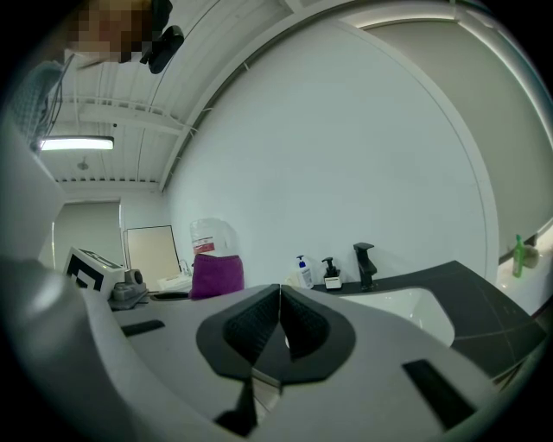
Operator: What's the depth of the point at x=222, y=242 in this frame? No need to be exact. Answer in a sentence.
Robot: It's about 1041 mm away.
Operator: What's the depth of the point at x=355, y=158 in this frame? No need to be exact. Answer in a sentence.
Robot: It's about 505 mm away.
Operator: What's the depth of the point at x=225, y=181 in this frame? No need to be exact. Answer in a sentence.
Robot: It's about 1043 mm away.
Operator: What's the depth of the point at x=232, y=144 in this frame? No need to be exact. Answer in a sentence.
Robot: It's about 977 mm away.
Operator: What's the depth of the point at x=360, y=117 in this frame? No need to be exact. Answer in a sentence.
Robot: It's about 461 mm away.
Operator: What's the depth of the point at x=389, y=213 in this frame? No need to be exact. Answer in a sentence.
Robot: It's about 445 mm away.
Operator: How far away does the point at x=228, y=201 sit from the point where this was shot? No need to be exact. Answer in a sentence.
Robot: I'd say 1023 mm.
